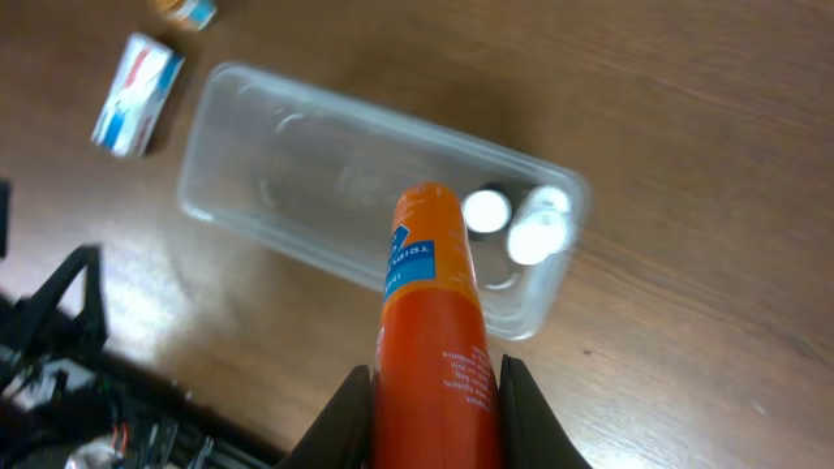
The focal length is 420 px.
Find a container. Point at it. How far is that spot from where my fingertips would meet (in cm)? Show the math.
Where the fingertips would meet: pixel (412, 388), depth ≈ 9.5 cm
Container: pixel (305, 158), depth ≈ 44.5 cm
Forward = object depth − fingertip depth = 44.5 − 9.5 = 35.0 cm
Right of the fingertips ≈ -11.3 cm
Down from the fingertips ≈ -11.4 cm
Straight-line distance = √(forward² + right² + down²) = √(35.0² + (-11.3)² + (-11.4)²) = 38.5 cm
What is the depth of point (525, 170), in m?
0.403
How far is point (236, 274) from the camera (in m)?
0.468
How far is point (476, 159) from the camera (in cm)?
41.2
